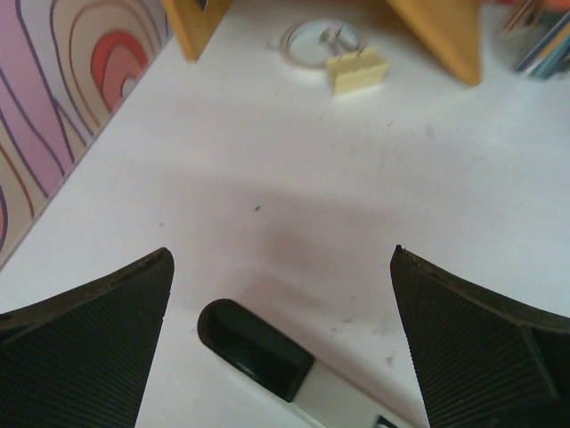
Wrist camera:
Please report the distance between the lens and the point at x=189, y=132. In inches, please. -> ~13.2 in.
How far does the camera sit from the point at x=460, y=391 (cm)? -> ~9.2 cm.
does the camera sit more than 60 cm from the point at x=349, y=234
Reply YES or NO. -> NO.
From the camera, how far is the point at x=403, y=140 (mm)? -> ~307 mm.
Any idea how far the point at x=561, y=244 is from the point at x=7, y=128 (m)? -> ~0.472 m.
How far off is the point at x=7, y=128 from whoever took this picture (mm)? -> ~321 mm.
